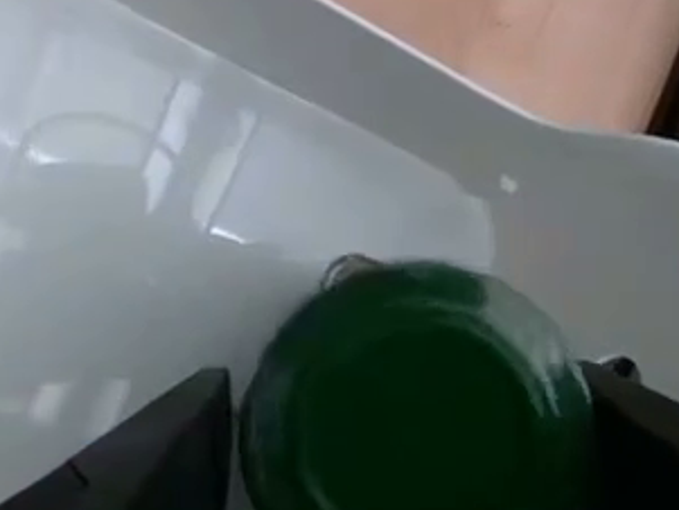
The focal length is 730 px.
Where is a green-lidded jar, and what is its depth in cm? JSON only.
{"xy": [418, 409], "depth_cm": 8.7}
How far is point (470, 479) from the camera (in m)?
0.087
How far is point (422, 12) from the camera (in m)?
0.205
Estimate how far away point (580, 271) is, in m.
0.174
